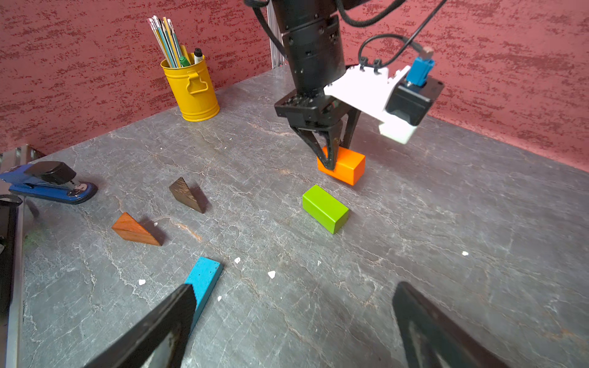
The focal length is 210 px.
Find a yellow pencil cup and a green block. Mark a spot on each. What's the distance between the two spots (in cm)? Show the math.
Yellow pencil cup: at (189, 79), depth: about 43.3 cm
Green block: at (324, 207), depth: about 27.7 cm
Offset across the image: about 34.5 cm
Depth offset = 43.3 - 27.7 = 15.6 cm
Straight-line distance = sqrt(offset across the image^2 + depth offset^2) = sqrt(34.5^2 + 15.6^2) = 37.9 cm
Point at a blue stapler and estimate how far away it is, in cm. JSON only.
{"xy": [46, 179], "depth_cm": 31.7}
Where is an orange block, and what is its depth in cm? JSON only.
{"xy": [350, 165], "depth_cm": 26.5}
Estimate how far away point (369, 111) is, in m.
0.191
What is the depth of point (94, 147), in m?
0.447
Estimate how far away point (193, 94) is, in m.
0.458
